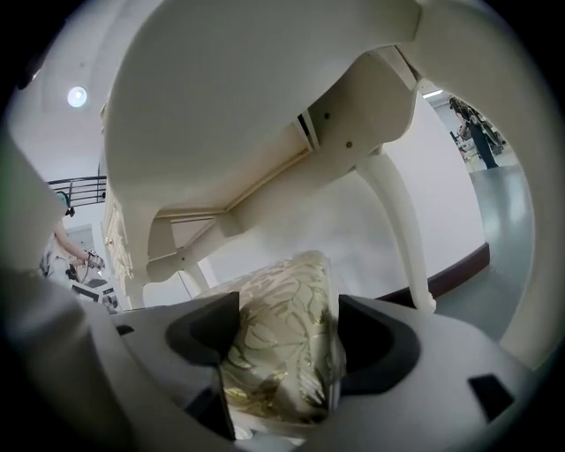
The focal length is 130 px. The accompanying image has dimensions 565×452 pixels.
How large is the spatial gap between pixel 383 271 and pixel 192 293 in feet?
4.511

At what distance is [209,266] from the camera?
0.750 meters

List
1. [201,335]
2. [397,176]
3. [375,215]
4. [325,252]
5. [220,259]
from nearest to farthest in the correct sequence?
[201,335]
[397,176]
[375,215]
[325,252]
[220,259]

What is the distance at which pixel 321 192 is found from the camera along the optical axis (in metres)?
0.416

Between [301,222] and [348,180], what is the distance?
0.209 metres

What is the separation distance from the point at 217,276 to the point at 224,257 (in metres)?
0.177

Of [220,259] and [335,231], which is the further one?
[220,259]

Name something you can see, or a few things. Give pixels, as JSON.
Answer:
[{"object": "cushion", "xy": [283, 353]}]

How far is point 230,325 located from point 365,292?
1.639ft

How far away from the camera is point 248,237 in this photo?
57.6 centimetres

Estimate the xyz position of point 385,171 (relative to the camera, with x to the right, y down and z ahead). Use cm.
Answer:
(23.9, -13.4, 25.7)

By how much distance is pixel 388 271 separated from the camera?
368 mm

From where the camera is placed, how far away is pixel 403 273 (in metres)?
0.347

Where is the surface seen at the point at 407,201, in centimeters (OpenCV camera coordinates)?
(29.7, -6.5, 25.0)

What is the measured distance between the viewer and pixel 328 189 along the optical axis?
406mm

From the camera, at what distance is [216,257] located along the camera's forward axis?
0.709m

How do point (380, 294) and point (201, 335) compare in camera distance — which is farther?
point (380, 294)

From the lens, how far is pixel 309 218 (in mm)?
453
